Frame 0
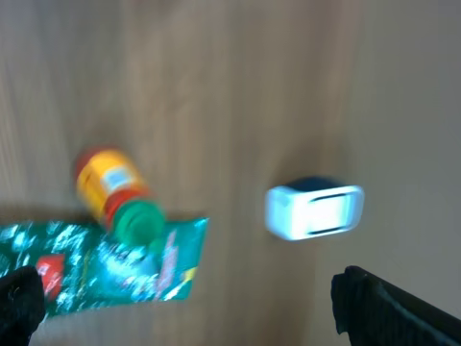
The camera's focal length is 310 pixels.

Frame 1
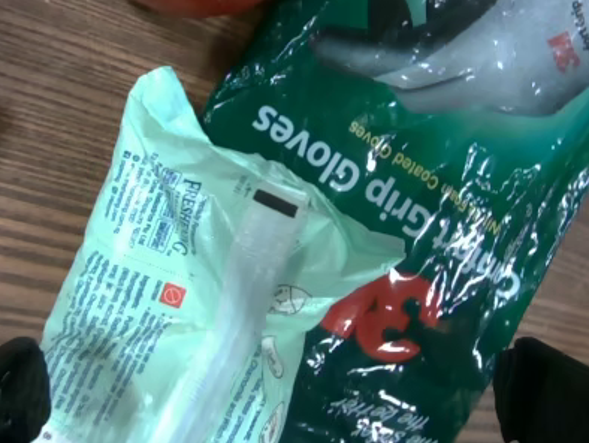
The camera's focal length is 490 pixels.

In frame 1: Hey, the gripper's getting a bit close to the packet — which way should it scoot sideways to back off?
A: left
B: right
A
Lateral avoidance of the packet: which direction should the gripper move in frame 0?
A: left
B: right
B
